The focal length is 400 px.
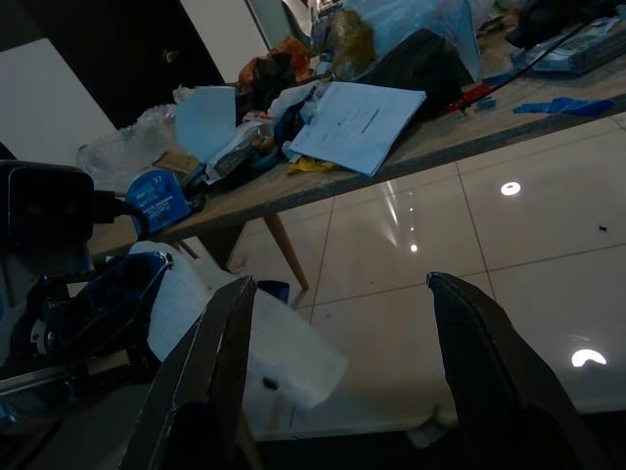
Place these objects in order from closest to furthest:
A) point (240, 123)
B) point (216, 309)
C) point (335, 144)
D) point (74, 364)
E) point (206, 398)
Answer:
point (206, 398) → point (216, 309) → point (74, 364) → point (335, 144) → point (240, 123)

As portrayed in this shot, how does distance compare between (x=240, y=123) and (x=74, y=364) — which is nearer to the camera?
(x=74, y=364)

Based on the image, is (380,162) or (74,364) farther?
(380,162)

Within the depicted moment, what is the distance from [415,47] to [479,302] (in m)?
0.420

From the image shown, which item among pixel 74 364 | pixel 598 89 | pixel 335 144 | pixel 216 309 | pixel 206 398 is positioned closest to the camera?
pixel 206 398

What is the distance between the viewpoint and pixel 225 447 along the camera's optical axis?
7.5 cm

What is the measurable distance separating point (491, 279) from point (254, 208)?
0.832m

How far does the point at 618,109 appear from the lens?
0.327m

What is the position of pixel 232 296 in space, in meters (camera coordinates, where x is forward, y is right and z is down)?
(0.096, -0.020, 0.016)

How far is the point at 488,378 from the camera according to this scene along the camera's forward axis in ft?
0.245

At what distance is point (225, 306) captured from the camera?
3.56 inches

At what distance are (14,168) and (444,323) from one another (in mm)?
209

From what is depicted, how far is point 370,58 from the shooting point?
53.2cm

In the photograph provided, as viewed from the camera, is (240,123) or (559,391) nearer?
(559,391)

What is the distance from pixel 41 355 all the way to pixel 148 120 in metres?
0.622

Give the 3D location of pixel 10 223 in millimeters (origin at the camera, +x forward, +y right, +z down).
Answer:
(193, -149, -2)

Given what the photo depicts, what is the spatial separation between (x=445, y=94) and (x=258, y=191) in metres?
0.235

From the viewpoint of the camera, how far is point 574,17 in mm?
413

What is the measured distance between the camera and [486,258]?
1.120 m

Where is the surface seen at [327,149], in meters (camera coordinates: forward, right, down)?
(0.448, 0.016, -0.090)

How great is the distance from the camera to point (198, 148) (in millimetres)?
574

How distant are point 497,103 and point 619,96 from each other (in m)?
0.095

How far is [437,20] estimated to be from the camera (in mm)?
463
